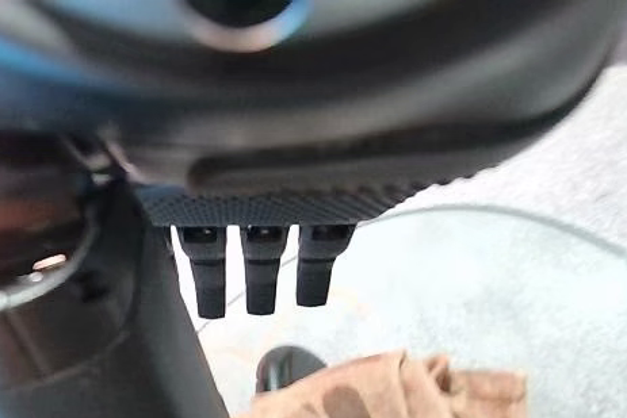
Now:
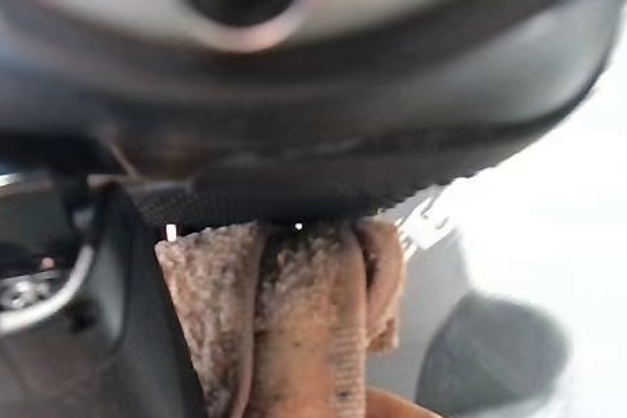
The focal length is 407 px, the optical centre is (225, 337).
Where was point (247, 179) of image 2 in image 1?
on the gripper
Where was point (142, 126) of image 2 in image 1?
on the gripper
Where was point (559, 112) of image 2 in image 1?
on the gripper
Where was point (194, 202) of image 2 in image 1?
on the gripper
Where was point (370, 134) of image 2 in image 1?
on the gripper
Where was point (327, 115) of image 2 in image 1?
on the gripper
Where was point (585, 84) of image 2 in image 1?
on the gripper
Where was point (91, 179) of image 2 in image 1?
on the gripper
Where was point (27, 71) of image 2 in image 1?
on the gripper
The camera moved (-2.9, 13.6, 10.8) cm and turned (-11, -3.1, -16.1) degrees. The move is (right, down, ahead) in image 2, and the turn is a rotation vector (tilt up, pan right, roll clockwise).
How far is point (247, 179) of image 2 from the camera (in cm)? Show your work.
In image 1: it moves with the camera, so can't triangulate
Estimated depth ≈ 5.7 cm
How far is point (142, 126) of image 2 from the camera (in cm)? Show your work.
In image 1: it moves with the camera, so can't triangulate
Estimated depth ≈ 4.7 cm
